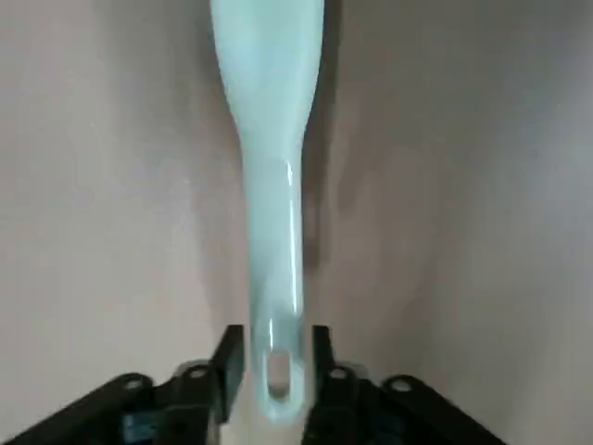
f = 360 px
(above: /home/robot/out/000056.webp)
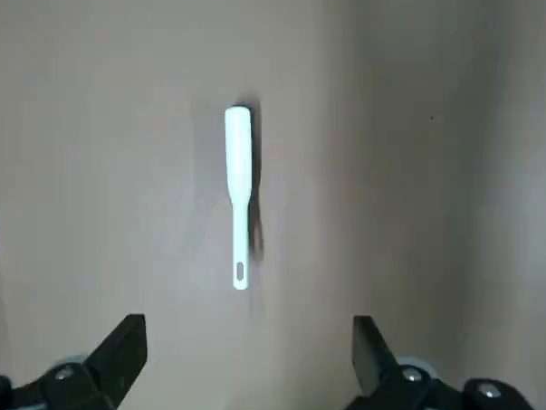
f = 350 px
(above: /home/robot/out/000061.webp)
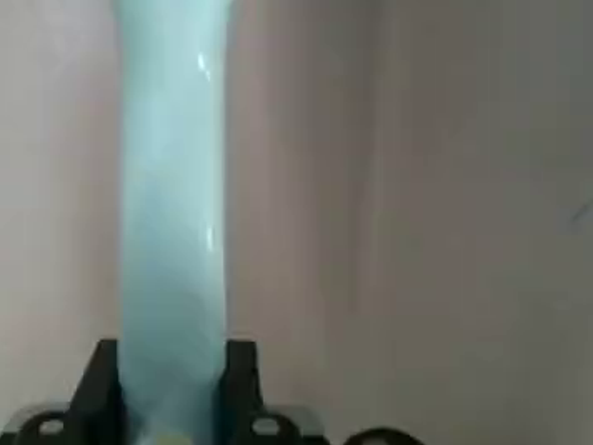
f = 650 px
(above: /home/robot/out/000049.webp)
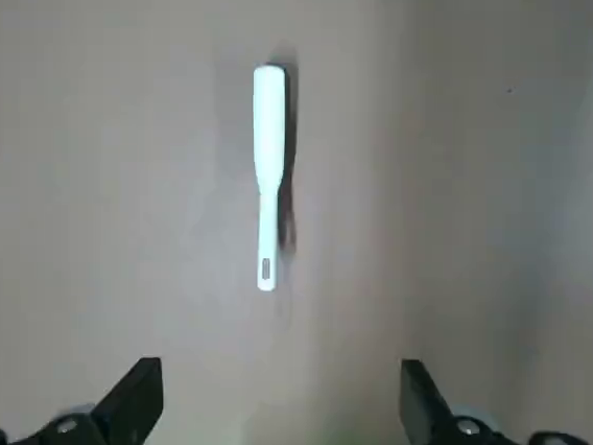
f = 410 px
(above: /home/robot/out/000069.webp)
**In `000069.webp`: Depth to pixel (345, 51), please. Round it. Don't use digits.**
Fifty-three centimetres

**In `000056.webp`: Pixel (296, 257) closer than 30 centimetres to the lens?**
Yes

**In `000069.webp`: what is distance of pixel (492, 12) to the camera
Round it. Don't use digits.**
Fifty-one centimetres

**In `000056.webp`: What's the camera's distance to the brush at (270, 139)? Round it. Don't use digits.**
Fourteen centimetres

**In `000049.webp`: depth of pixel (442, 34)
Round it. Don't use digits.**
Thirty centimetres

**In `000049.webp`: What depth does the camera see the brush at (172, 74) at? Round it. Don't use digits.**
Thirteen centimetres

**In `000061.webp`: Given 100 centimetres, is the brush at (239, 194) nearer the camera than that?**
Yes

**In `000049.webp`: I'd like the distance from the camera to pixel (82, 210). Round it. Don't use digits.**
Thirty-five centimetres

